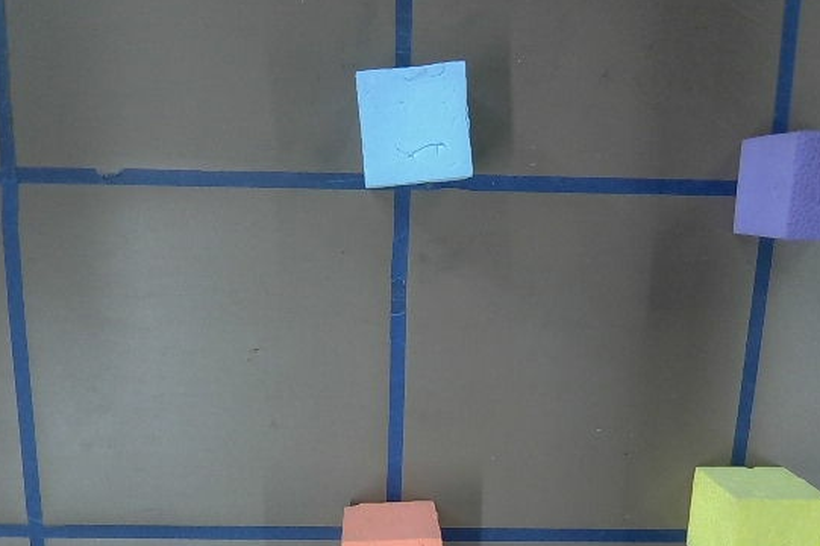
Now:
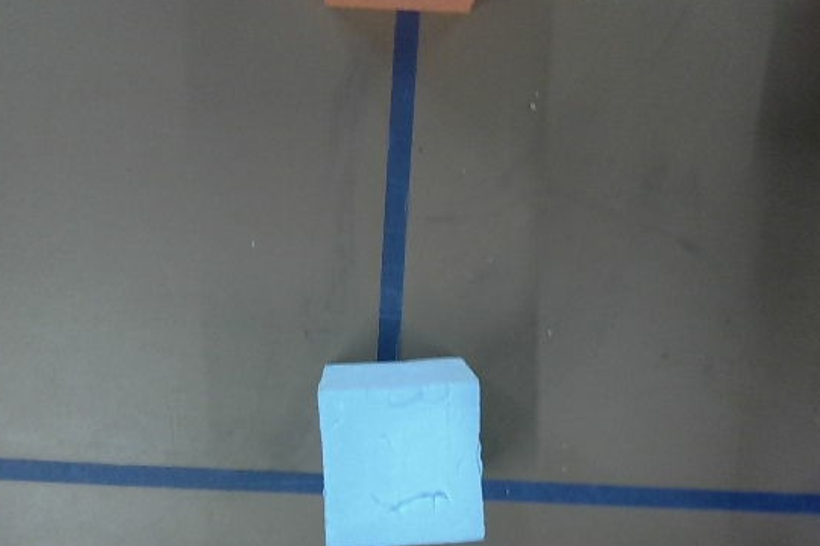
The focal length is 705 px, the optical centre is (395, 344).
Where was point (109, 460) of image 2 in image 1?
[207, 167]
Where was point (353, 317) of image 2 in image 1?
[377, 53]
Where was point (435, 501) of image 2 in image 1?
[438, 149]
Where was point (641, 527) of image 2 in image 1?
[592, 208]
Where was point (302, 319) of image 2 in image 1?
[340, 55]
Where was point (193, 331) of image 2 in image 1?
[263, 67]
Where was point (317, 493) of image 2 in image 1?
[355, 189]
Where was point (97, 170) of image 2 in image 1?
out of view
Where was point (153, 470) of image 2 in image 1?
[238, 174]
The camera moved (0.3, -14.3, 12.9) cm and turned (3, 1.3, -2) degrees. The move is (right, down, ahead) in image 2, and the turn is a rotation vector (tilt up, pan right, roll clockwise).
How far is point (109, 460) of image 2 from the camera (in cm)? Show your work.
Match in image 1: (207, 167)
Lens distortion: small
Without the rotation = (207, 167) rotated by (-3, -1.3, 2) degrees = (198, 198)
Parallax in y = 198 - 460 = -262 px
Pixels from centre = 198 - 344 = -146 px
Depth = (focal length × move down - pixels from centre × move ahead) / parallax = (705 × (-14.3) - (-146) × 12.9) / (-262) = (-10081.5 - (-1883.4)) / (-262) = -8198.1 / (-262) = 31.3 cm
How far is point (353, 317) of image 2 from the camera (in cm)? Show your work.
Match in image 1: (377, 53)
Lens distortion: small
Without the rotation = (377, 53) rotated by (-3, -1.3, 2) degrees = (371, 94)
Parallax in y = 94 - 317 = -223 px
Pixels from centre = 94 - 344 = -250 px
Depth = (focal length × move down - pixels from centre × move ahead) / parallax = (705 × (-14.3) - (-250) × 12.9) / (-223) = (-10081.5 - (-3225)) / (-223) = -6856.5 / (-223) = 30.7 cm
